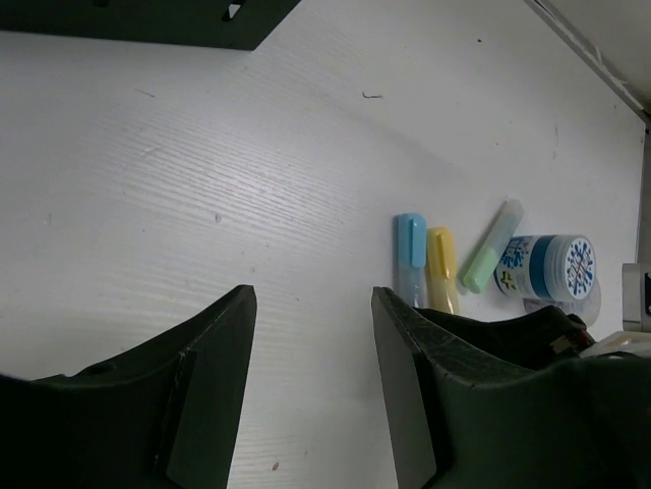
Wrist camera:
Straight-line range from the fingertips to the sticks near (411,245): 0.192 meters.
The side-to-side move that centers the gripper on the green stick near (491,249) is 0.163 meters right.
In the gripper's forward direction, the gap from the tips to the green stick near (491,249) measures 0.159 meters.
